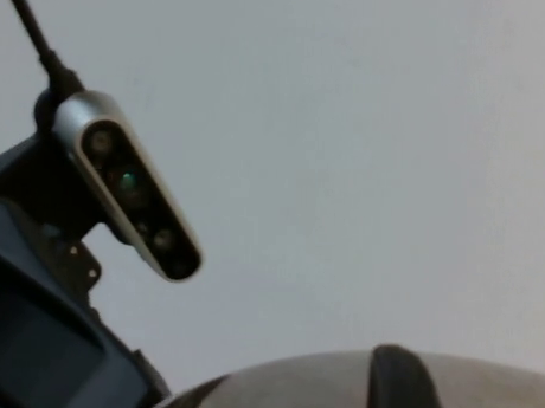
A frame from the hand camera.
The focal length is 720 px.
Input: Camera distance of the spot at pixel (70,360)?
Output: Approx. 164 millimetres
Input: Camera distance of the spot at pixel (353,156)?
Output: Approx. 580 millimetres
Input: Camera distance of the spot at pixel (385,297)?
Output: Approx. 564 millimetres
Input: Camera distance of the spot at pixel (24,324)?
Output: Approx. 165 millimetres
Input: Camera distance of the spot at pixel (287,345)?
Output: Approx. 619 millimetres
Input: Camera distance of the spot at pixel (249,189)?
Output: Approx. 626 millimetres
